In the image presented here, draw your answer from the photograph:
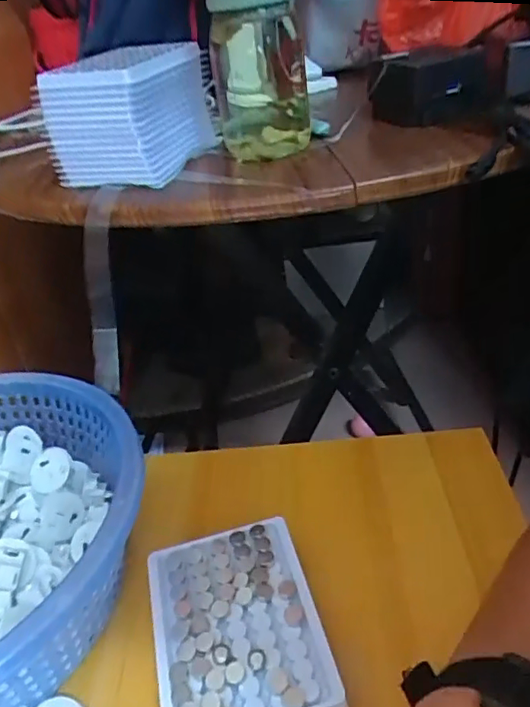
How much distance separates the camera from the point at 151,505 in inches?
18.21

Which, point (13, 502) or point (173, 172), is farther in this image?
point (173, 172)

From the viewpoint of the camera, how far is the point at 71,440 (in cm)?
46.2

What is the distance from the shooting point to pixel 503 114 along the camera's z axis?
1.676ft

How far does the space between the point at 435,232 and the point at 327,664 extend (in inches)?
19.52

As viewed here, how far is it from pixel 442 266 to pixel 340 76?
29.2 centimetres

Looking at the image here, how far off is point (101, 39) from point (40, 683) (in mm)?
729

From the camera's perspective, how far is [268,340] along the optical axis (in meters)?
1.30

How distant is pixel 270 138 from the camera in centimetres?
48.1

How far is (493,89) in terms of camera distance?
49.9cm

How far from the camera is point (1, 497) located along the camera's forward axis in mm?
410

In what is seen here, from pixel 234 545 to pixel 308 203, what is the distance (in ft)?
0.81

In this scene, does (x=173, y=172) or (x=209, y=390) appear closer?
(x=173, y=172)

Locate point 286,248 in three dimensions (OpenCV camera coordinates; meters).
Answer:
(0.038, -0.184, 0.996)

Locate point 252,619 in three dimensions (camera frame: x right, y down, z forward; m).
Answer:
(-0.008, 0.164, 0.349)

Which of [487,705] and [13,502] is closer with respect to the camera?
[487,705]

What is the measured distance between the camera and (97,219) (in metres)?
0.43

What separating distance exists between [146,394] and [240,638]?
0.96m

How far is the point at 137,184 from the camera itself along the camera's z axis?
0.45m

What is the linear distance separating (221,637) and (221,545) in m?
0.06

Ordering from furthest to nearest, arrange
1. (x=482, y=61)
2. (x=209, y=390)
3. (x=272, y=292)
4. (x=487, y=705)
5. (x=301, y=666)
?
(x=209, y=390) → (x=272, y=292) → (x=482, y=61) → (x=301, y=666) → (x=487, y=705)

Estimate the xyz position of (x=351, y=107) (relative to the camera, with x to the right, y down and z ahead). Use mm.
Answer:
(98, -278, 641)

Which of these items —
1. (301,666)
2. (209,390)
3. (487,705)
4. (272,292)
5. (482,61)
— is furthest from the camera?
(209,390)
